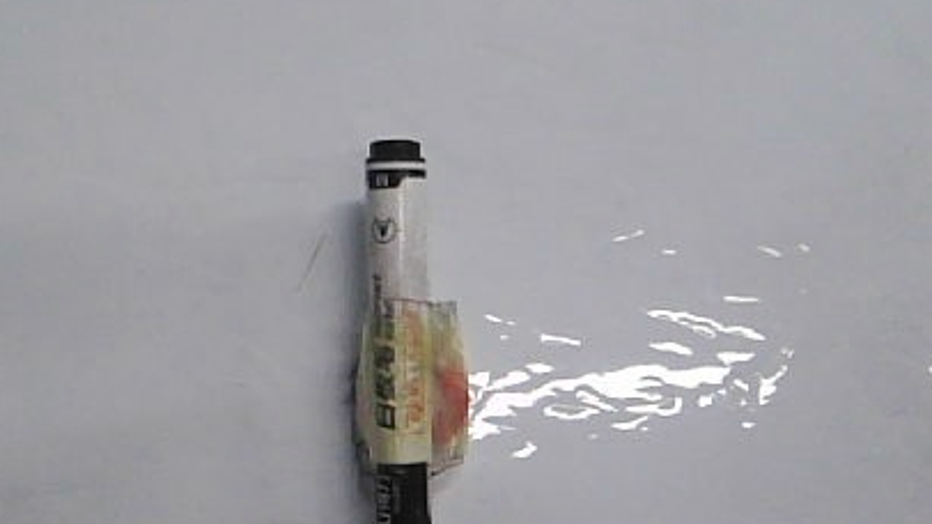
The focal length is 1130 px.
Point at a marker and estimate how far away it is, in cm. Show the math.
Pixel: (400, 359)
Edges: (370, 366), (430, 366)
Size in the image = 430 − 370 = 60 px
Real size ≈ 1.5 cm
Depth = focal length × real size ÷ size in the image = 1130 × 1.5 ÷ 60 = 28.2 cm
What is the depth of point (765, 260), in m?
0.32
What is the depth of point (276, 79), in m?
0.30
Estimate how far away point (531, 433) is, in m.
0.31
